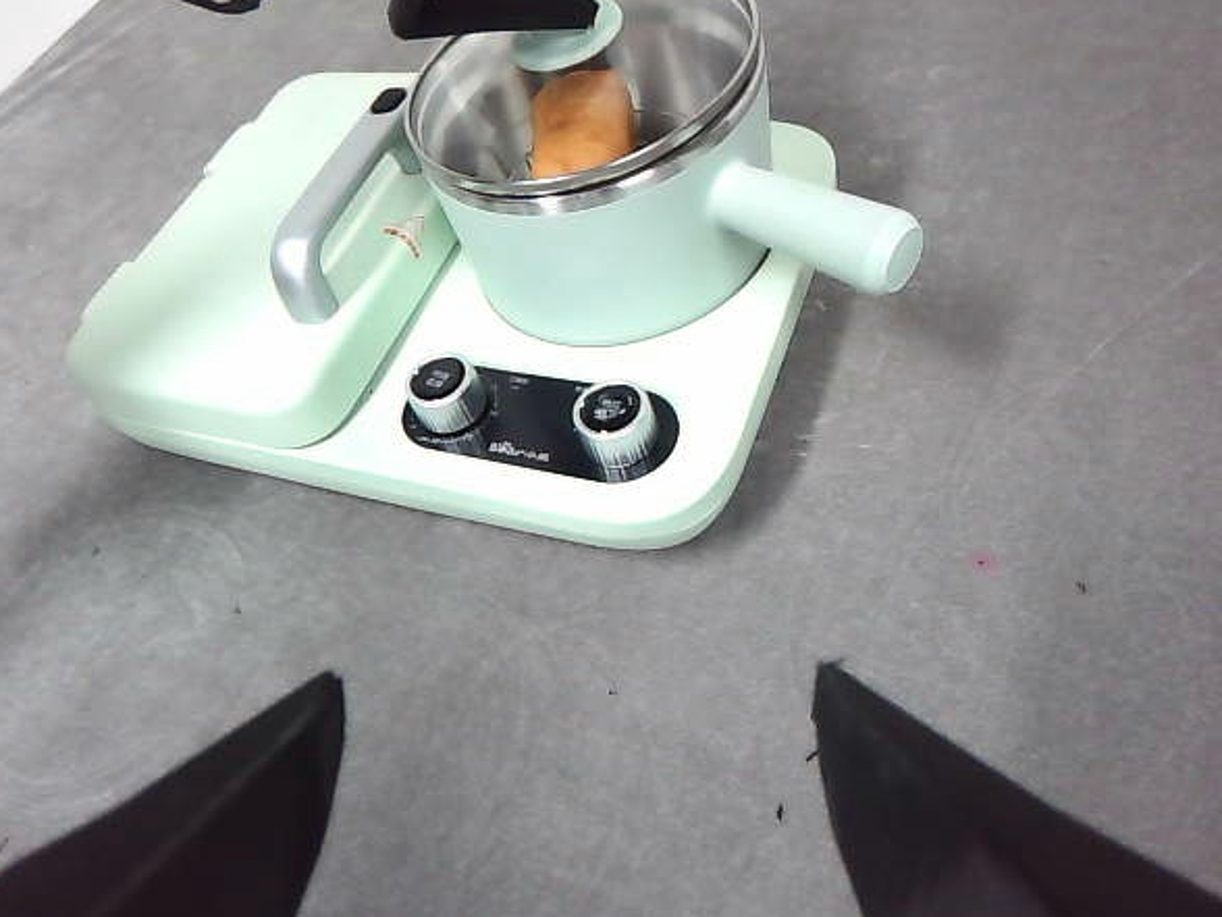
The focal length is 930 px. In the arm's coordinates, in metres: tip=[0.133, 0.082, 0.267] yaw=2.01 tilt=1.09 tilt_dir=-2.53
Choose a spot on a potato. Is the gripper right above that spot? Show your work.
Potato: at (580, 121)
Spot straight below the gripper: below the picture
Gap right in the picture ≈ -0.030 m
Gap up in the picture ≈ 0.317 m
Picture right, in the arm's axes = (cos(yaw), sin(yaw)) = (cos(2.01), sin(2.01)) = (-0.425, 0.905)
Picture up, in the arm's axes = (-sin(yaw), cos(yaw)) = (-0.905, -0.425)
Move = gap right * picture right + gap up * picture up = -0.030 * (-0.425, 0.905) + 0.317 * (-0.905, -0.425) = (-0.274, -0.162) m
Target = tip + move = (0.133, 0.082) + (-0.274, -0.162) = (-0.141, -0.080) m
Distance to move = sqrt((-0.274)^2 + (-0.162)^2) = 0.318 m
Lined up (within 0.02 m)? 0.318 >= 0.02, so no
